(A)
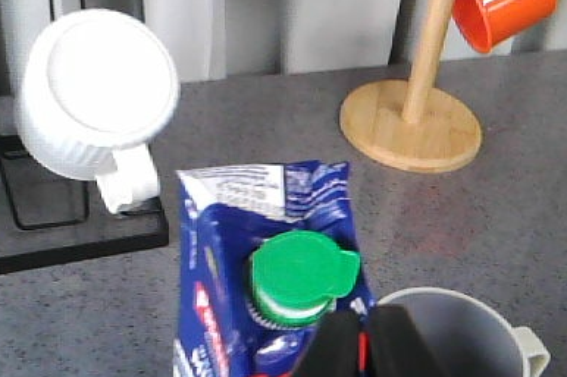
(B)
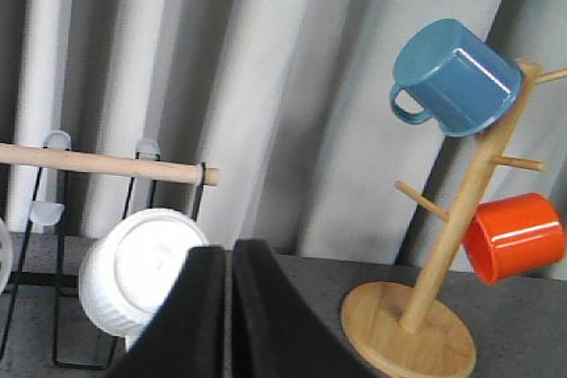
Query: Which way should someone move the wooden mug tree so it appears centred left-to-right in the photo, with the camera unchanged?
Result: left
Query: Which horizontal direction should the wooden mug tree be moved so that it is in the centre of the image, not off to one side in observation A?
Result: left
